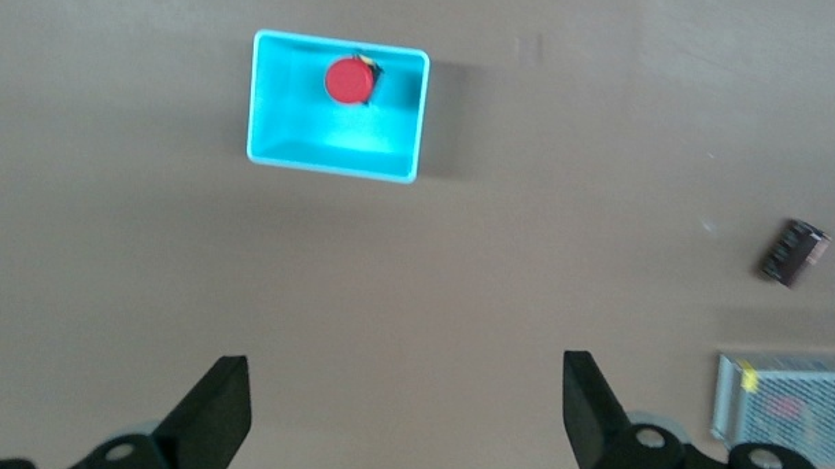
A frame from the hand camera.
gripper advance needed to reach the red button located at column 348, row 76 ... 0.27 m.
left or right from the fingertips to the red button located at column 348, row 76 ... Left.
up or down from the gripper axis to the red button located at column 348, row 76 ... Up.
